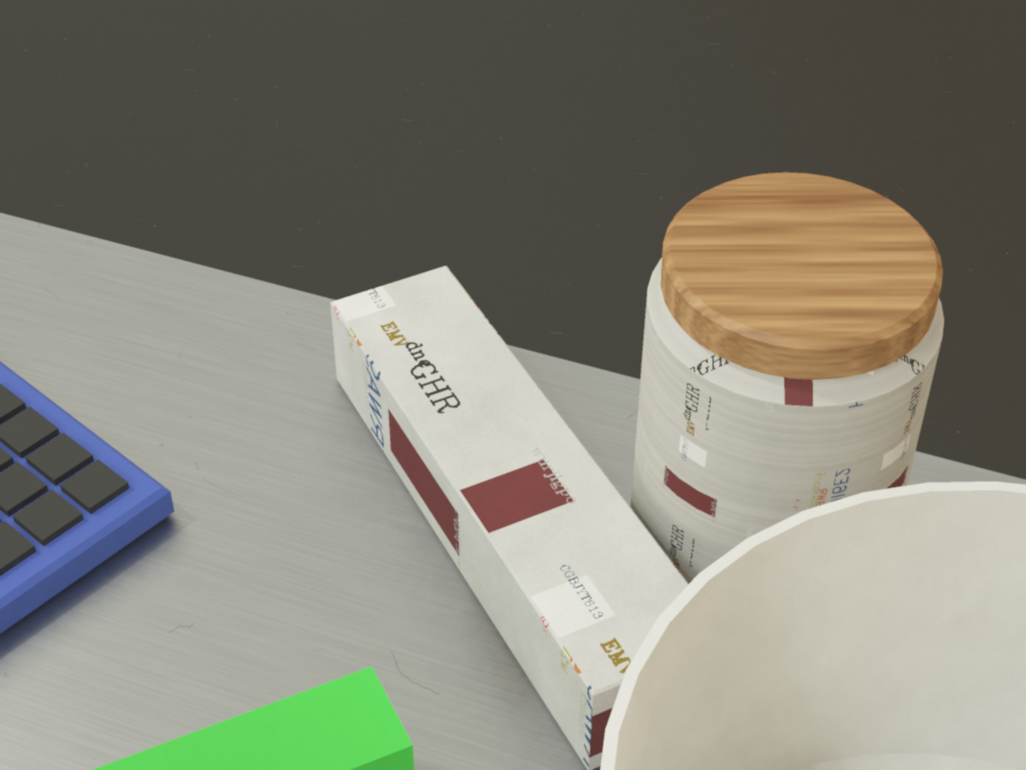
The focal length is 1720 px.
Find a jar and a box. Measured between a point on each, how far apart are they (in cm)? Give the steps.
Jar: pixel (781, 358), depth: about 47.2 cm
Box: pixel (507, 493), depth: about 54.2 cm
Offset in the image plane: about 8.6 cm
Depth offset = 54.2 - 47.2 = 7.0 cm
Straight-line distance = sqrt(offset in the image plane^2 + depth offset^2) = sqrt(8.6^2 + 7.0^2) = 11.1 cm
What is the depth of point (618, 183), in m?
2.204
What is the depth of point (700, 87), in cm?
236.5
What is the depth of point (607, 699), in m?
0.491
